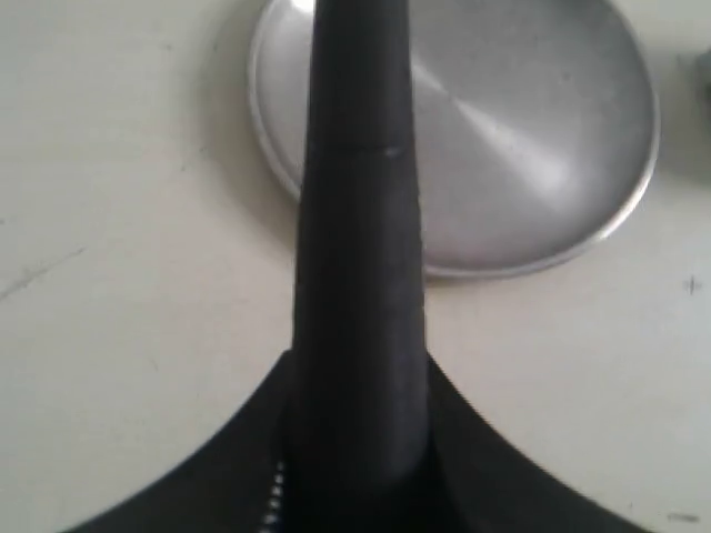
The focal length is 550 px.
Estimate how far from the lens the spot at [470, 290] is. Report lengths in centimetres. 25.9 cm.
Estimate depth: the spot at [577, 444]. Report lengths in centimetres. 24.2 cm.
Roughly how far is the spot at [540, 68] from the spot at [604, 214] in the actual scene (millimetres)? 91 mm.
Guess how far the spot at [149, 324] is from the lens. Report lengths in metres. 0.240 m.
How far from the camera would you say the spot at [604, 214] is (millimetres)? 262 mm.
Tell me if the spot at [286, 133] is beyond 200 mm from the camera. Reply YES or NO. YES.
